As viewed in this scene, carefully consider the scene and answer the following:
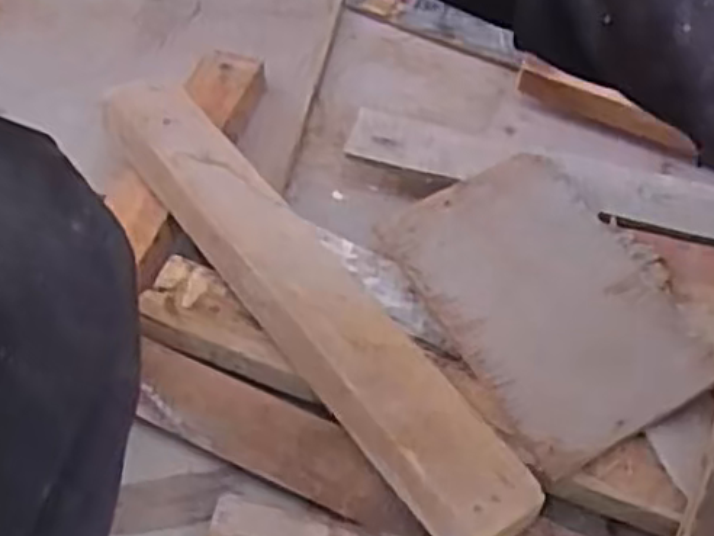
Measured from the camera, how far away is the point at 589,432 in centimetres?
66.9

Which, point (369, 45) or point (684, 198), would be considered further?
point (369, 45)

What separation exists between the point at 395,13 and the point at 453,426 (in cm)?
55.4

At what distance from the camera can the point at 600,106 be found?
2.765ft

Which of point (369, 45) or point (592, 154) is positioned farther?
point (369, 45)

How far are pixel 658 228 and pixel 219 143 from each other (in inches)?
14.35

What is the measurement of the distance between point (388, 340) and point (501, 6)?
1.431 ft

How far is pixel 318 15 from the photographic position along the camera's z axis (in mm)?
1029

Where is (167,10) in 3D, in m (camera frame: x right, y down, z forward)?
(-0.203, -0.276, 1.059)

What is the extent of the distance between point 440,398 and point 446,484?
0.236ft

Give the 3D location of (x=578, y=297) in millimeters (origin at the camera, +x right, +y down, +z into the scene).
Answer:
(170, 22, 738)

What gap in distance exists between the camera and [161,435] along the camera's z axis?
0.76 metres

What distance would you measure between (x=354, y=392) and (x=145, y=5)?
59.6cm

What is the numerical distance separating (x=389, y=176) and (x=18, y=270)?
23.19 inches

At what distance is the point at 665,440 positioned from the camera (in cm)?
66.6

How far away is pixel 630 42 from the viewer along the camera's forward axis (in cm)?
23.2

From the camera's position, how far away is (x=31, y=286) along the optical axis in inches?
13.02

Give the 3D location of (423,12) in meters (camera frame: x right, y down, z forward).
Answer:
(0.070, -0.270, 1.026)

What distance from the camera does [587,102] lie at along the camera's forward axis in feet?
2.79

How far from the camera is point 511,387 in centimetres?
70.4

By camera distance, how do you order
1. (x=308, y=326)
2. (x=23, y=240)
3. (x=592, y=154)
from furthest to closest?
(x=592, y=154) > (x=308, y=326) > (x=23, y=240)

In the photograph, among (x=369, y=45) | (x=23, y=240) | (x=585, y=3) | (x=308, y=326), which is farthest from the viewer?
(x=369, y=45)

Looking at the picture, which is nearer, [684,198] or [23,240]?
[23,240]
